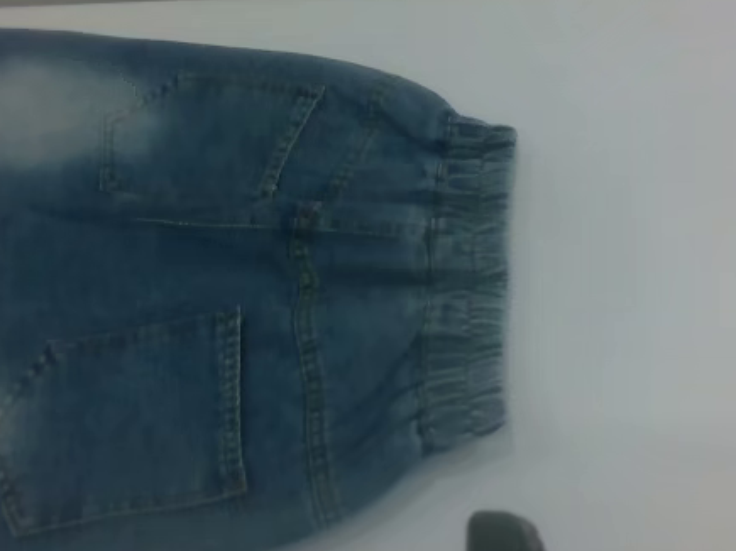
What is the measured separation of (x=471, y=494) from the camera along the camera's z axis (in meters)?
0.463

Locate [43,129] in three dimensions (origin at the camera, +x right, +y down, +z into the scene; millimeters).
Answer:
(-211, -95, 673)

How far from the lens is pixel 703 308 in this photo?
51.5cm

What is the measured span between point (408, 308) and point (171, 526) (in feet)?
0.531

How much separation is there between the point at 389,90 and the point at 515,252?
0.146 m

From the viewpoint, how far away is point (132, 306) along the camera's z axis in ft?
1.858

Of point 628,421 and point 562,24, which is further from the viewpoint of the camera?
point 562,24

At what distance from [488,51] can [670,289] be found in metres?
0.220

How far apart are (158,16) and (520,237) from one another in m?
0.348

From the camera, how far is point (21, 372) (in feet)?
1.791

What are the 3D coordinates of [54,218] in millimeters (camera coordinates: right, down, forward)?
(-188, -34, 618)

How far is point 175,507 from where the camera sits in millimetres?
477

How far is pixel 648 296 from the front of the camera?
0.524m

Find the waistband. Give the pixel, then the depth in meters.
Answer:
[464,301], 0.534 meters

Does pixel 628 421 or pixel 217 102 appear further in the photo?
pixel 217 102

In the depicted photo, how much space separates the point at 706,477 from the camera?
0.455 meters

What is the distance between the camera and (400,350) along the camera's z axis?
517 mm
